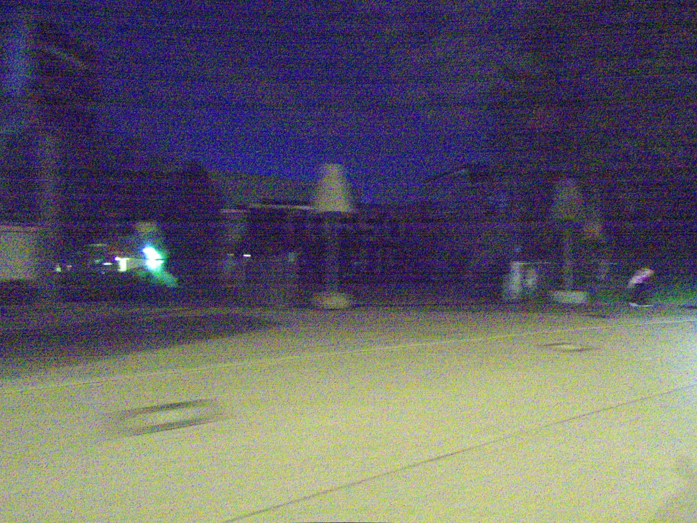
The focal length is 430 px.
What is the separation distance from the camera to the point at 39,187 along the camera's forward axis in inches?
707

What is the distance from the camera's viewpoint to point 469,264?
34.2m

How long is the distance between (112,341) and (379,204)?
132ft

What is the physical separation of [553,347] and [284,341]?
16.7 feet

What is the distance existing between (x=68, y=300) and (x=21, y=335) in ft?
21.2

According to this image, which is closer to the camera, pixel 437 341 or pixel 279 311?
pixel 437 341

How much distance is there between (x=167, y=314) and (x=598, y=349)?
11.0 metres

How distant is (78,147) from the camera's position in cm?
1762

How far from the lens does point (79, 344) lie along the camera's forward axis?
8.04 metres

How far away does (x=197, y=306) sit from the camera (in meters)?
15.0

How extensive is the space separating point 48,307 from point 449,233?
31.9 metres

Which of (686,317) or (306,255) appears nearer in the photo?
(686,317)

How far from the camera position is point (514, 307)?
15778mm

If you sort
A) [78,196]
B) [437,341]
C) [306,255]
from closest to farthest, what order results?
[437,341]
[78,196]
[306,255]

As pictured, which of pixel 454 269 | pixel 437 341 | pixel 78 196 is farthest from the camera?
pixel 454 269

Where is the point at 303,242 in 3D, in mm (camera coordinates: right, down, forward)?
(-4536, -1802, 43781)

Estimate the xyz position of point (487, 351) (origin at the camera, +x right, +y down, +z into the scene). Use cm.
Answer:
(246, 153, 759)

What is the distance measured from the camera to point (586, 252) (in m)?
20.4

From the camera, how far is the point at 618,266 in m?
21.1

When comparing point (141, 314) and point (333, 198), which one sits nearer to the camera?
point (141, 314)

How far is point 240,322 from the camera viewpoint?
1128 cm

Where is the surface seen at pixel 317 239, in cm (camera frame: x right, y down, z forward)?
(-312, -214, 4351)

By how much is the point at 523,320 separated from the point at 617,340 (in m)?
3.29
